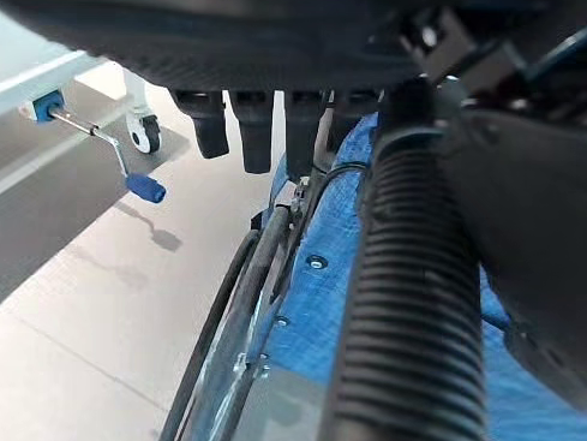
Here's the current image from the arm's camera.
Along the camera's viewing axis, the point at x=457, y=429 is 0.044m out.
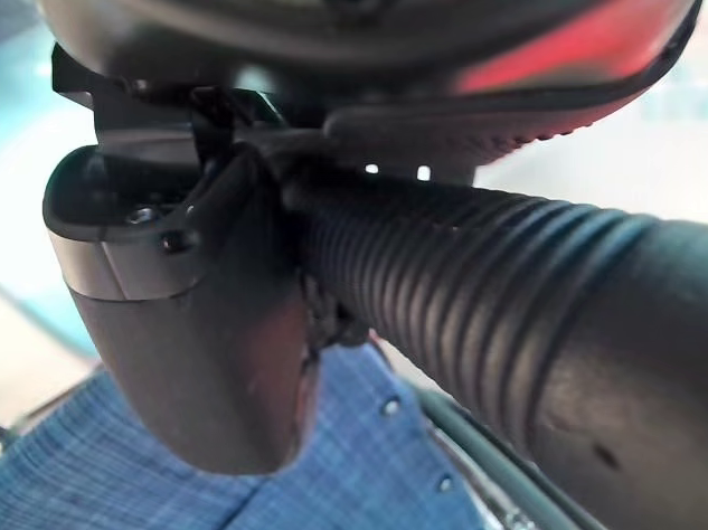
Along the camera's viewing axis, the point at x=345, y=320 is 0.090m out.
